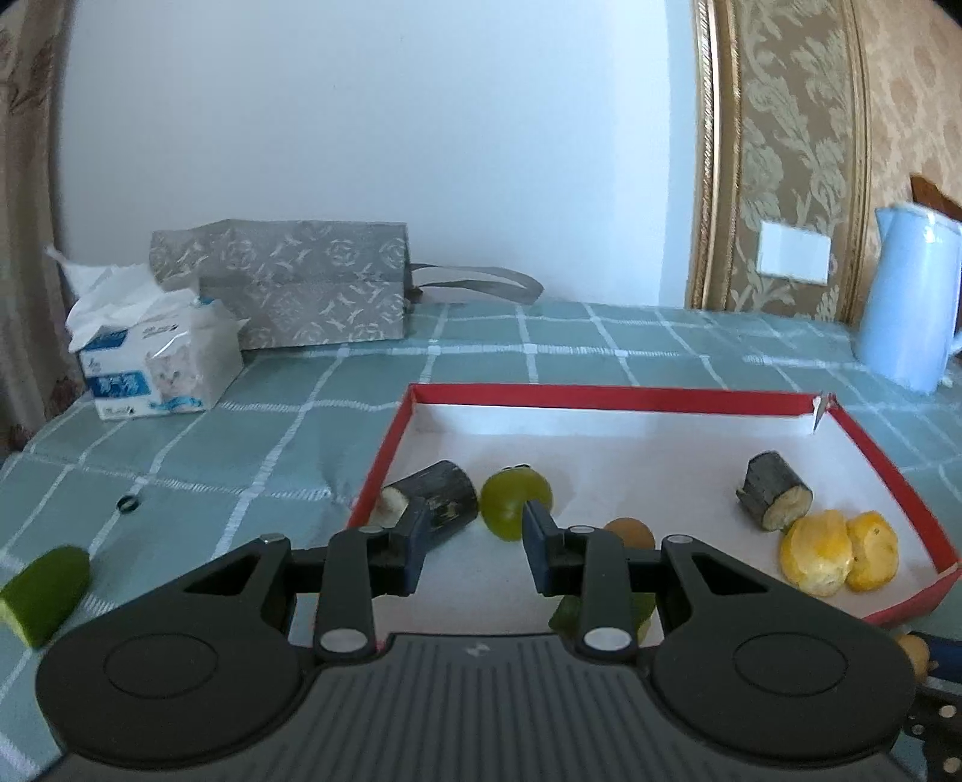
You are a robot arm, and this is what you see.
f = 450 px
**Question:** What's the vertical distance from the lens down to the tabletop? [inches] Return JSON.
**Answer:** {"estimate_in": 6.5}

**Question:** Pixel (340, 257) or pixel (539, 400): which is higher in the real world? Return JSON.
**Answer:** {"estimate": "pixel (340, 257)"}

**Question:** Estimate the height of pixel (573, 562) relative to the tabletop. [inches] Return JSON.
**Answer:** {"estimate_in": 3.4}

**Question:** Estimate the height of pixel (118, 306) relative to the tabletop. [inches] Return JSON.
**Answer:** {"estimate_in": 3.8}

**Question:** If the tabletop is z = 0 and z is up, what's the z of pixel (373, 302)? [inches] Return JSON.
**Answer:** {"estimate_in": 1.6}

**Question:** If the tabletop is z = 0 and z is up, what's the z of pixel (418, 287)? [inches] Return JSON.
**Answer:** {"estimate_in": 0.9}

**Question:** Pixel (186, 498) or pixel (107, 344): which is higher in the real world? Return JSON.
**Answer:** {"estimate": "pixel (107, 344)"}

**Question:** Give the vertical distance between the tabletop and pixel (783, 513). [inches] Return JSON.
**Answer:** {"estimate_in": 0.7}

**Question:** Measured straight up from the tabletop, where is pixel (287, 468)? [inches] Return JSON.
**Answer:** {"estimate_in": 0.0}

